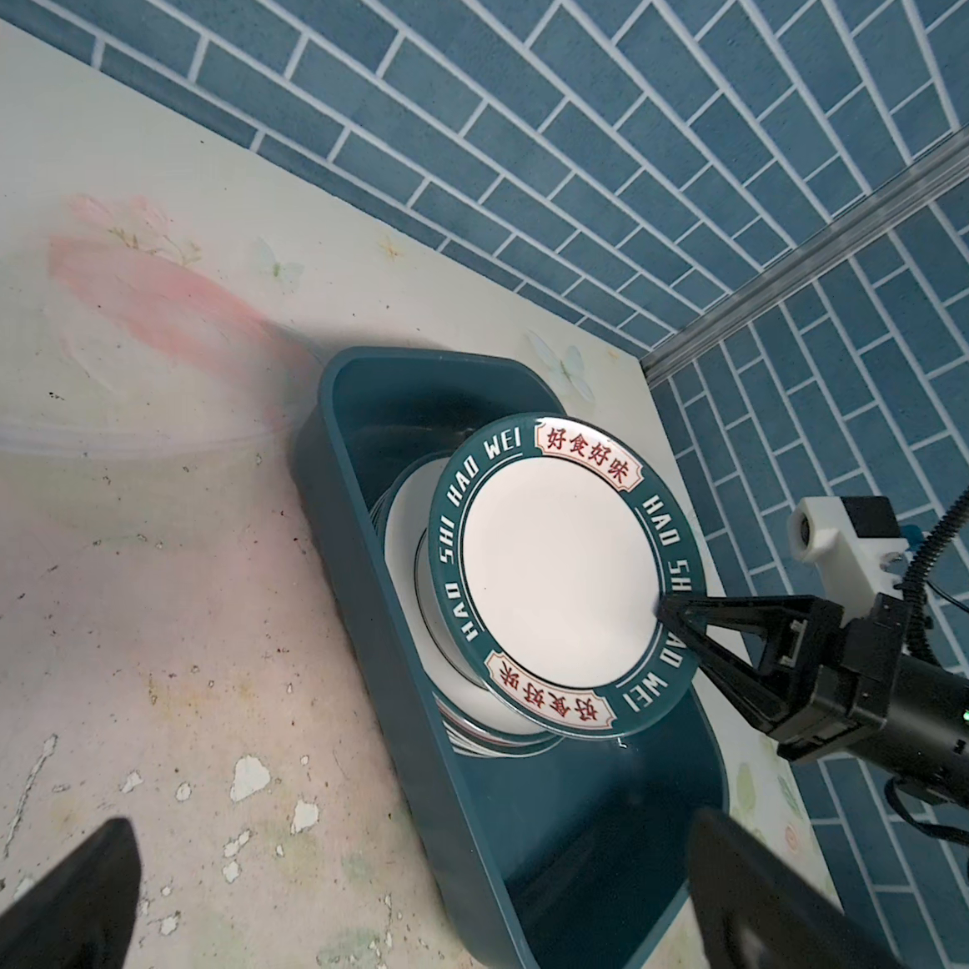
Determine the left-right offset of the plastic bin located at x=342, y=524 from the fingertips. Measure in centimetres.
Left by 3.6cm
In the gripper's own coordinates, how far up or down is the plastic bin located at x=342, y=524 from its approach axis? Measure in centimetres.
Down by 5.7cm
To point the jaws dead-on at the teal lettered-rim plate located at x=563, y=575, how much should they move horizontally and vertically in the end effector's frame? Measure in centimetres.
Right by 9.4cm, down by 9.2cm
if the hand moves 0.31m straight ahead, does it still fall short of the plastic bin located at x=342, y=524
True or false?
False
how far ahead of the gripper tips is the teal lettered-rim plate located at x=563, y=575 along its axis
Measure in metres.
0.220m
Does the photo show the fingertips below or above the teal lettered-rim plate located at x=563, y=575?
Below
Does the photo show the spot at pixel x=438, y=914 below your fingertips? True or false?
True
